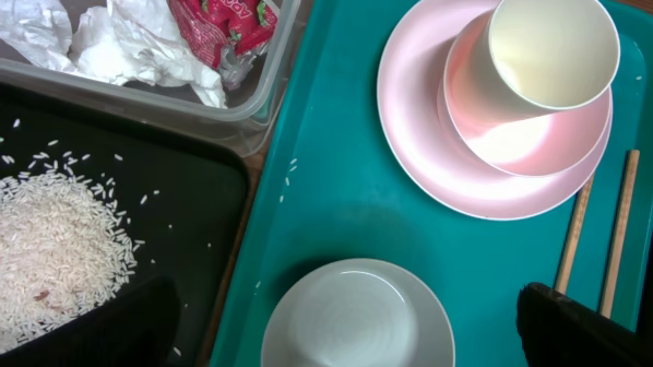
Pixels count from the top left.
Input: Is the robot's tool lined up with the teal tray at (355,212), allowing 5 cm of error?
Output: No.
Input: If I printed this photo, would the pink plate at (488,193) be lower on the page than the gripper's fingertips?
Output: No.
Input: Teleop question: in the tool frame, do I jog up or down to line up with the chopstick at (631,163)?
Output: down
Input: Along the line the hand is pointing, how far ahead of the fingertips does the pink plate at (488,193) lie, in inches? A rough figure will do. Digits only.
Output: 6
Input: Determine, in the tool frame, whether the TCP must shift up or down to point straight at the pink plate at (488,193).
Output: down
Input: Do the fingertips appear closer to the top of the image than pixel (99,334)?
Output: Yes.
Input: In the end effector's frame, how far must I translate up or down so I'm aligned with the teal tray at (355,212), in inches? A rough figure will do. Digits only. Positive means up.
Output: -3
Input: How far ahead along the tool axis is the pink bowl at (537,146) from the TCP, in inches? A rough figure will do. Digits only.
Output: 7
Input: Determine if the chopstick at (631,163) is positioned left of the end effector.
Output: No.
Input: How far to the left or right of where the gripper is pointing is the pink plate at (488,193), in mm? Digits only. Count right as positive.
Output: +105
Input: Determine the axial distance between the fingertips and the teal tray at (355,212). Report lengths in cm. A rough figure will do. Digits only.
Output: 16
